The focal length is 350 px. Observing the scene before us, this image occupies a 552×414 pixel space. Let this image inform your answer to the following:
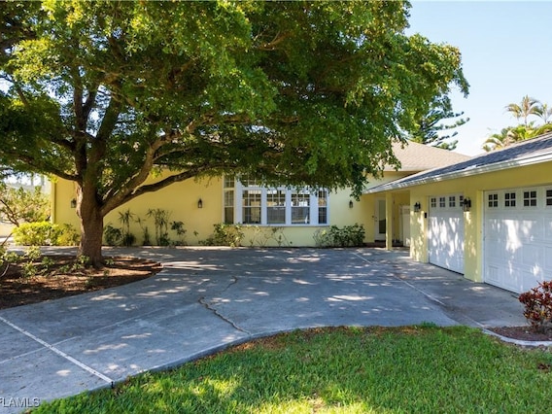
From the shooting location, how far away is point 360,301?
6996mm

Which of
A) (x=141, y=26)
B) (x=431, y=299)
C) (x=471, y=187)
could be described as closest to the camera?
(x=141, y=26)

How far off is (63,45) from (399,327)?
6.39 metres

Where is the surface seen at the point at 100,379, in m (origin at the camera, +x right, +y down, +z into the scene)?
(-1.84, 1.81, 3.76)

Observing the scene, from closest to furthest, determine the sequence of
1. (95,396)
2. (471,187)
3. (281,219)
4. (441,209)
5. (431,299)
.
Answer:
1. (95,396)
2. (431,299)
3. (471,187)
4. (441,209)
5. (281,219)

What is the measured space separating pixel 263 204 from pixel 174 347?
495 inches

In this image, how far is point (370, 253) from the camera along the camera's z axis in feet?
47.4

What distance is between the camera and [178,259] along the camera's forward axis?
12.7 metres

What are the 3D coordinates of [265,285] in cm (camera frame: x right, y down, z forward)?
(-24, 189, 859)

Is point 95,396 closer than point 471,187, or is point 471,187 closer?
point 95,396

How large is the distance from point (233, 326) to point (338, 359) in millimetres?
1912

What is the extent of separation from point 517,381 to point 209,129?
799 cm

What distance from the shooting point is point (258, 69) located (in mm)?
4909

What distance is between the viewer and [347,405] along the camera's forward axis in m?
3.20

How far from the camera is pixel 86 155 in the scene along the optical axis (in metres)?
10.3

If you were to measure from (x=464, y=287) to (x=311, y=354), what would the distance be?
5.51 m

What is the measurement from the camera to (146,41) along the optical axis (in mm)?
4806

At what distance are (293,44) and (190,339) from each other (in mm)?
4625

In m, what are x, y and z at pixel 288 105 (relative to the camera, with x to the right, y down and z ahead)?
(0.21, -1.72, 6.01)

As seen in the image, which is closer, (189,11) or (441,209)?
(189,11)

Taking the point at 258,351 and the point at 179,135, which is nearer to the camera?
the point at 258,351

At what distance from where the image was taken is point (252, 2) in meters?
4.18

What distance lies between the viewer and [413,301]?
6968 mm
